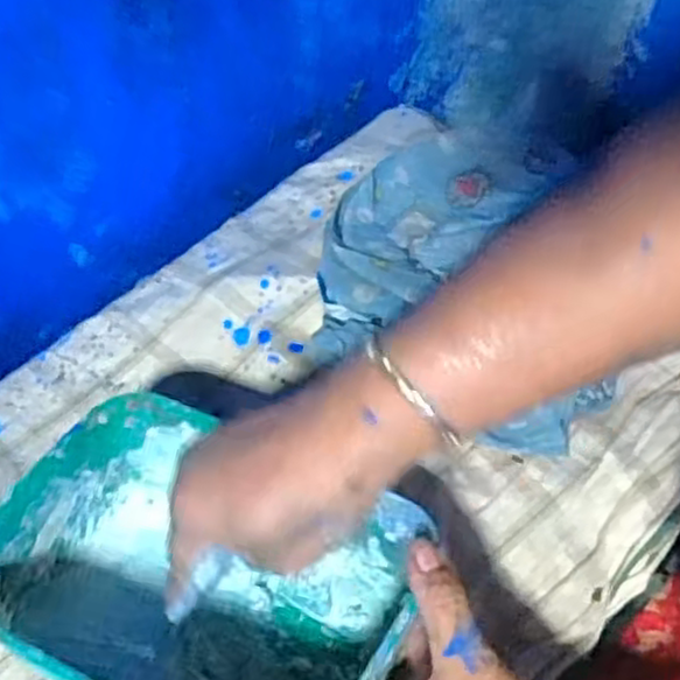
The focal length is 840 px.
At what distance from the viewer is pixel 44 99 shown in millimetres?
549

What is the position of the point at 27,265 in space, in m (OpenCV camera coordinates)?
(-0.226, -0.054, 0.608)

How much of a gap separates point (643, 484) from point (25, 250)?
0.442 metres

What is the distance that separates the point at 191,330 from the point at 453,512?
0.210m

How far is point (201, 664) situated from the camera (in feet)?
1.390

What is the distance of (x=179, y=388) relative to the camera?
53.8 cm

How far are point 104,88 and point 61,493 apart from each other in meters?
0.292

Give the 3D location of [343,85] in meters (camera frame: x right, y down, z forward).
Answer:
(0.003, -0.227, 0.755)

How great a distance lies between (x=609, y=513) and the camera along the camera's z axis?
1.599 ft

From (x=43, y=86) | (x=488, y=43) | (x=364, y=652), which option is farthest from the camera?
(x=488, y=43)

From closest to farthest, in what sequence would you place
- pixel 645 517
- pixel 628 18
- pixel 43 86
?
pixel 645 517, pixel 43 86, pixel 628 18

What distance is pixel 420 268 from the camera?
1.754 feet

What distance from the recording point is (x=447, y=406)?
32.0cm

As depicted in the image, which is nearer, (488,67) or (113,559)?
(113,559)

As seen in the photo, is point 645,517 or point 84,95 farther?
point 84,95

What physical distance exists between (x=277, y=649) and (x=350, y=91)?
0.509 metres

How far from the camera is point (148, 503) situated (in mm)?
480

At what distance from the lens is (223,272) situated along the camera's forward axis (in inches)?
22.82

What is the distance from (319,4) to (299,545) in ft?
1.620

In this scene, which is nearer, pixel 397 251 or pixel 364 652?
pixel 364 652

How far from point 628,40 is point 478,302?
2.849 feet

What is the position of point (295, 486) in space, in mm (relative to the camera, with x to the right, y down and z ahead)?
(-17, 57, 328)

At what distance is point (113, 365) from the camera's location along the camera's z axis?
557 mm
